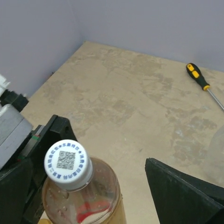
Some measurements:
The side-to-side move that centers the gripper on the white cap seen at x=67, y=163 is 1.3 cm left.
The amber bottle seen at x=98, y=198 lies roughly 2.8 cm from the fingertips.
